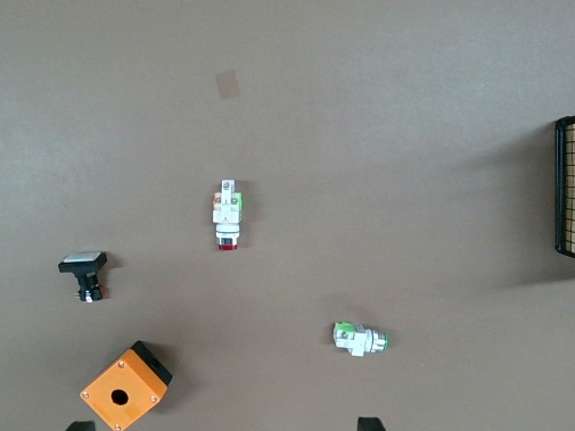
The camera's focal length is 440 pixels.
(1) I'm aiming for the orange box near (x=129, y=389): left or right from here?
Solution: I'd say left.
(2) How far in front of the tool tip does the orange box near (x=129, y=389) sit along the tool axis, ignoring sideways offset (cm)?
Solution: About 36.6 cm along the axis.
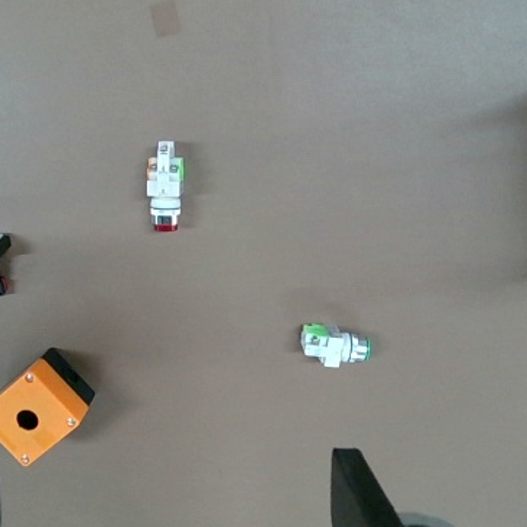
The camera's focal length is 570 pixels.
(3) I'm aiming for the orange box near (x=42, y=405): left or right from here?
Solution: I'd say left.
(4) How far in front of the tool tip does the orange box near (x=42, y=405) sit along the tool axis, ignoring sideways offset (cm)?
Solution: About 36.5 cm along the axis.
